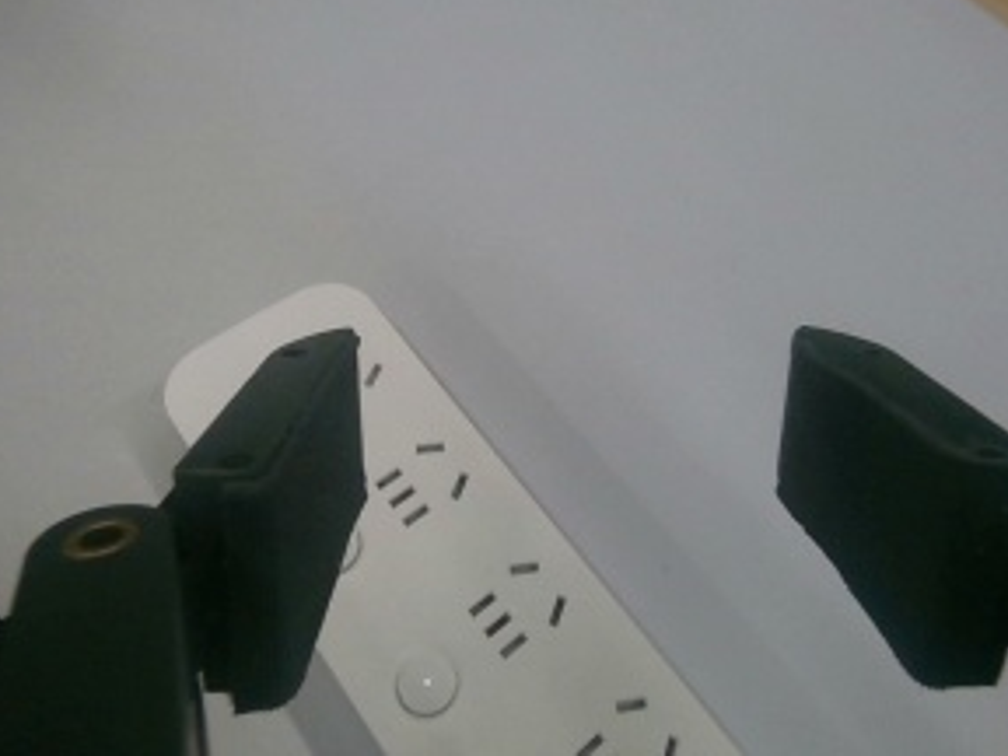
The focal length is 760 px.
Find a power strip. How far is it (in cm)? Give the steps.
Location: (491, 659)
Opposite edges: (329, 664), (530, 500)
Span in pixels = sqrt((530 - 329)^2 + (664 - 500)^2) = 259 px
True span: about 6.6 cm
Depth = focal length * true span / span in pixels = 760 * 6.6 / 259 = 19.4 cm
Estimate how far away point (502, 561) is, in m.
0.201
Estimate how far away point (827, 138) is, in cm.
34.1
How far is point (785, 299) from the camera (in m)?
0.294
